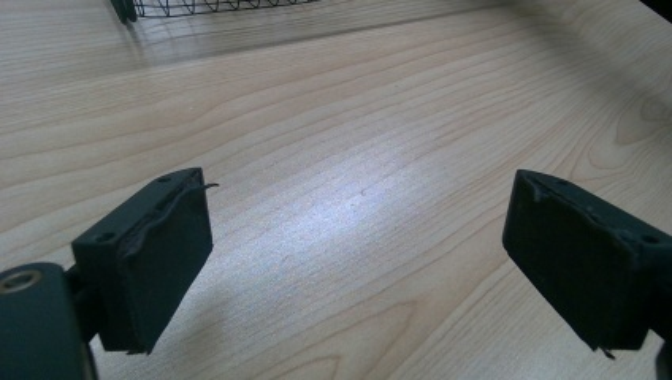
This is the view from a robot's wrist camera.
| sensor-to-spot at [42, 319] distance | 5.2 cm |
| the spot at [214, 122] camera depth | 16.7 cm |
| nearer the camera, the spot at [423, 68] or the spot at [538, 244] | the spot at [538, 244] |
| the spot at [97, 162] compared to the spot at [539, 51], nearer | the spot at [97, 162] |
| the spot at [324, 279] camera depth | 14.1 cm |
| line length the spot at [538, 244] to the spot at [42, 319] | 10.1 cm |
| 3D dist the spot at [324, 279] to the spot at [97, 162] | 10.6 cm |
